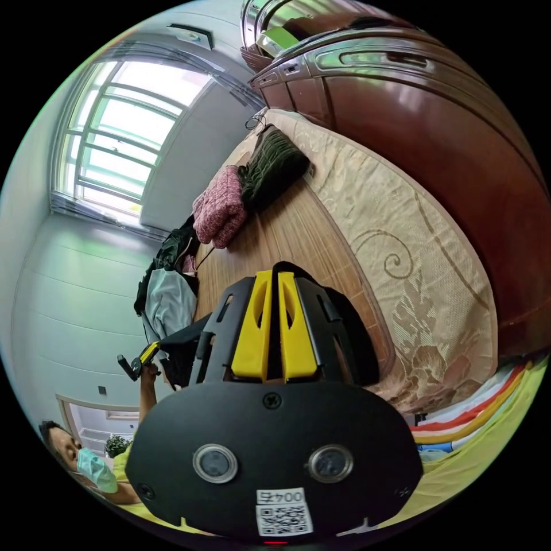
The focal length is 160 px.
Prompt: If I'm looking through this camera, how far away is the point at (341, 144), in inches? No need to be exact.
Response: 14in.

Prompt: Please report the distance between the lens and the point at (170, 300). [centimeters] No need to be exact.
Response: 103cm.

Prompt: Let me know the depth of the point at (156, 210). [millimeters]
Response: 2266mm.

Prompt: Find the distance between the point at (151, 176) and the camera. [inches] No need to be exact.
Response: 67in.

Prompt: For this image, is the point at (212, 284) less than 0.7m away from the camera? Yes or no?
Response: No.

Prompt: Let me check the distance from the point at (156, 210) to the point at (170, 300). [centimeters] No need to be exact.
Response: 234cm.

